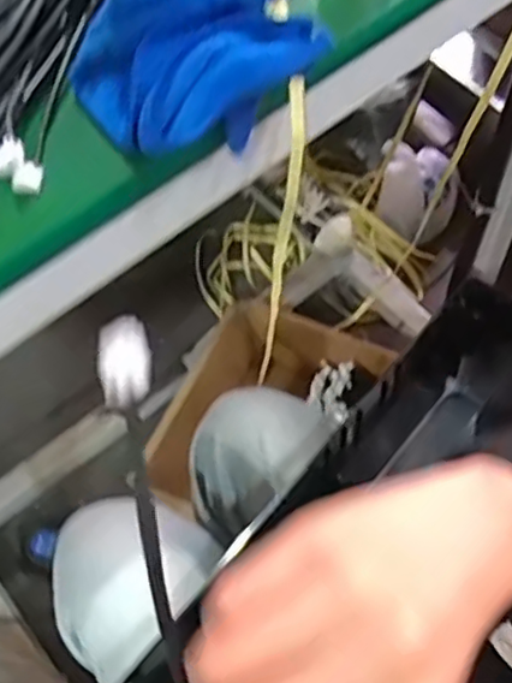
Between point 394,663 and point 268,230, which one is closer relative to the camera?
point 394,663

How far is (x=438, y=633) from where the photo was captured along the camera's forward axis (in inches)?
7.64

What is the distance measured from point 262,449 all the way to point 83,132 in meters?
0.261

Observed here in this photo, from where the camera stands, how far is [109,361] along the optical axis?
0.171 metres

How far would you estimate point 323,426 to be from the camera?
1.854 ft

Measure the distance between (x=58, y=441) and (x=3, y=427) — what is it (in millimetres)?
140

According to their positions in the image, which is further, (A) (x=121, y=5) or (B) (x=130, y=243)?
(B) (x=130, y=243)

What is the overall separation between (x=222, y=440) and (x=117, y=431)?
56.9cm

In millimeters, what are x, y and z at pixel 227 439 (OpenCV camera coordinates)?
(-22, 78, 569)

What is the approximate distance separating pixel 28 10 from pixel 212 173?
5.24 inches

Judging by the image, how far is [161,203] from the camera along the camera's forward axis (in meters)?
0.435

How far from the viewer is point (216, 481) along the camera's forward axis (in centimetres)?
58.4

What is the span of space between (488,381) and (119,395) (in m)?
0.438

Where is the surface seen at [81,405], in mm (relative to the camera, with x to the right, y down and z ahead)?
(-287, 108, 1193)

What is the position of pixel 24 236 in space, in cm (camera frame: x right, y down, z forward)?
(-12.0, -5.3, 39.0)

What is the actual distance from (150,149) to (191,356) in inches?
28.98

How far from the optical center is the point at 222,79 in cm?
38.2

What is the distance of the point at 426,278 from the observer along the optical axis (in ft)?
4.067

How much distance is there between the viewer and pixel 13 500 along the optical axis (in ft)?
3.489

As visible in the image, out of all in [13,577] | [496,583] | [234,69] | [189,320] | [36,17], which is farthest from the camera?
[189,320]

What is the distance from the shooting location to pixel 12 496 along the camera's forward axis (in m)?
1.065

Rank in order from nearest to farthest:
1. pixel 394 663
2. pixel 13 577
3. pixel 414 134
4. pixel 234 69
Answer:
pixel 394 663 → pixel 234 69 → pixel 13 577 → pixel 414 134

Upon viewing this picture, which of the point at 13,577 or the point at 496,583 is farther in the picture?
the point at 13,577
